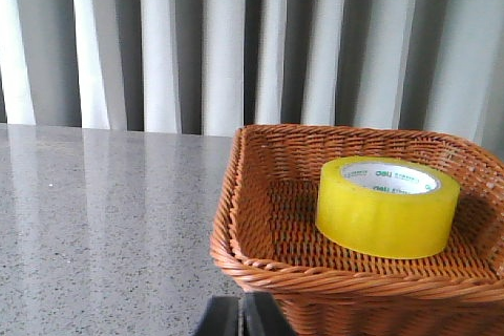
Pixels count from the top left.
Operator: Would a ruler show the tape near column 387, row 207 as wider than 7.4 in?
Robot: no
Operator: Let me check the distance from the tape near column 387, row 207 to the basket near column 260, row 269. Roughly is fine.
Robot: about 0.16 m
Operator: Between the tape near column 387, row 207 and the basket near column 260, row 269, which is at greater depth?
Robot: the tape
